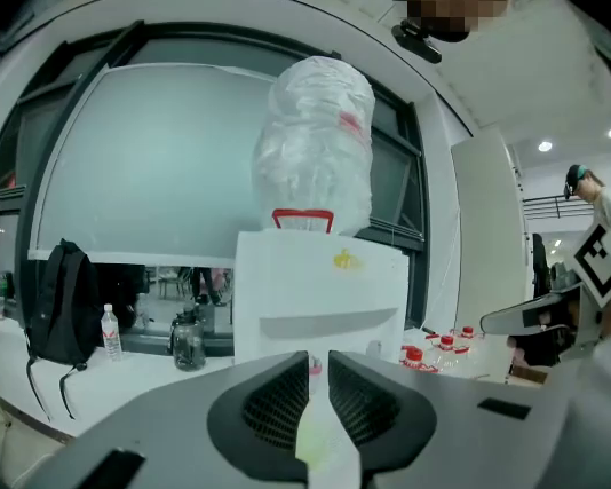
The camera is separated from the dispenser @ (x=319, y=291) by 204 mm.
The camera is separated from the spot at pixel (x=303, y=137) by 271 mm.
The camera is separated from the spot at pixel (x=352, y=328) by 253 mm.
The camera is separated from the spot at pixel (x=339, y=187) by 287 mm.
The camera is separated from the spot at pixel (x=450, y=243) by 999 mm.
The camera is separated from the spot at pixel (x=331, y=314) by 209 mm.
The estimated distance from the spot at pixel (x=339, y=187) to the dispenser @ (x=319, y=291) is 181 mm.
